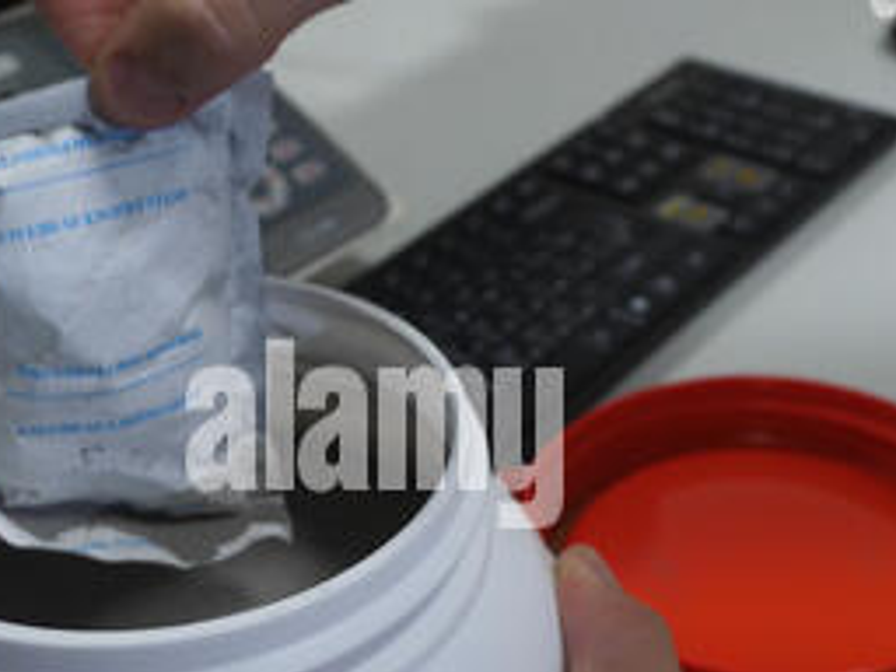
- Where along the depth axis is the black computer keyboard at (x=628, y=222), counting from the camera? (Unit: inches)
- The black computer keyboard at (x=628, y=222) sits about 29.1 in away.
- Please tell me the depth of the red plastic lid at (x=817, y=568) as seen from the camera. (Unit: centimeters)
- That's 60.9 cm.
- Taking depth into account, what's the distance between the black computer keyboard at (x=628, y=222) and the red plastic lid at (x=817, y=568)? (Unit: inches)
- That's roughly 6.8 in.
